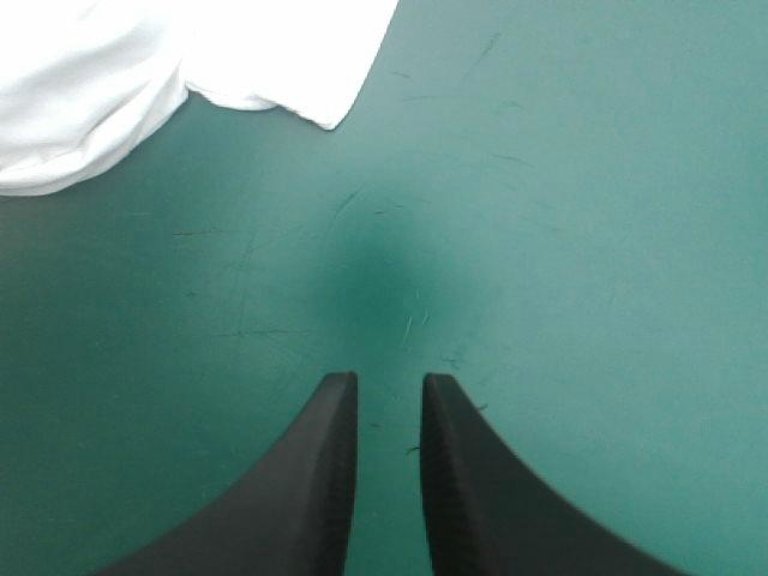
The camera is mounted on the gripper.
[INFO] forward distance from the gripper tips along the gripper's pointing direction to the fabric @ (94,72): 0.125 metres
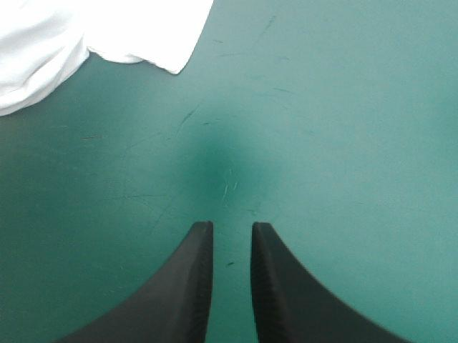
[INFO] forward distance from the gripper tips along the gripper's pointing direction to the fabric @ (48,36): 0.129 metres
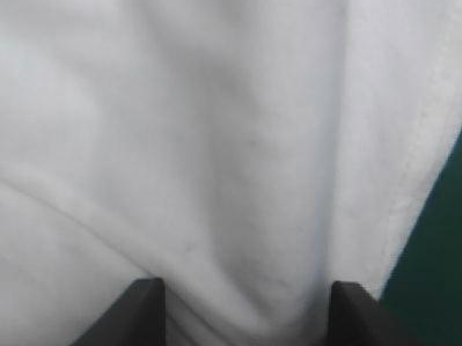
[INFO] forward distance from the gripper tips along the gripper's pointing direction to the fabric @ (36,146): 0.023 metres
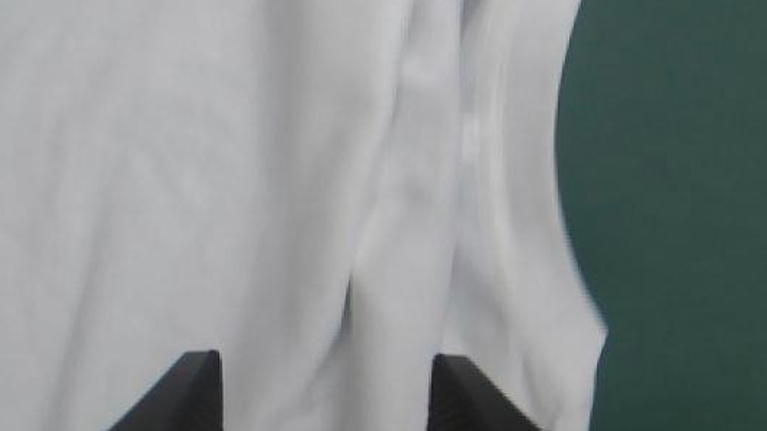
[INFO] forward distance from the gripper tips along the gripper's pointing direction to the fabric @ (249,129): 0.147 metres
